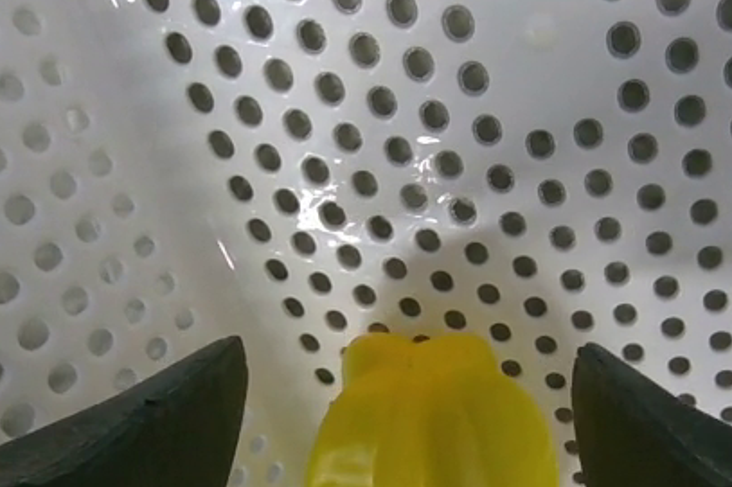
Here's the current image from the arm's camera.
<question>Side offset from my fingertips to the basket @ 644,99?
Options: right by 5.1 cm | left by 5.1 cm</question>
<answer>right by 5.1 cm</answer>
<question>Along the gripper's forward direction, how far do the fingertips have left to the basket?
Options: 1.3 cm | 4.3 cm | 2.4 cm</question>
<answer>4.3 cm</answer>
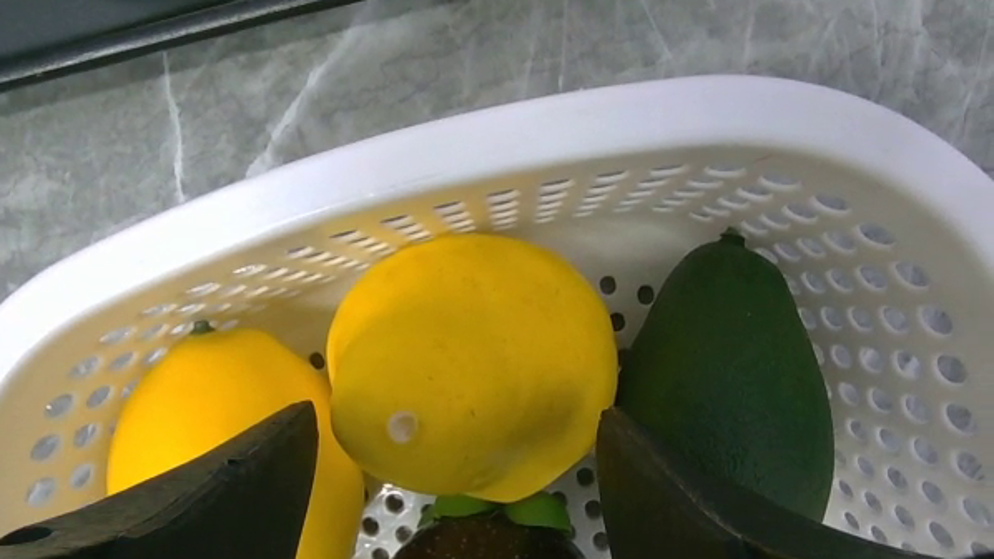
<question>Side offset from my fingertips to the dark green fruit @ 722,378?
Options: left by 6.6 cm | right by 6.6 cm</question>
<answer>right by 6.6 cm</answer>
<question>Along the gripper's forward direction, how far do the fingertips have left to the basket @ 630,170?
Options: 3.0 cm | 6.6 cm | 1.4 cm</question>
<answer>3.0 cm</answer>
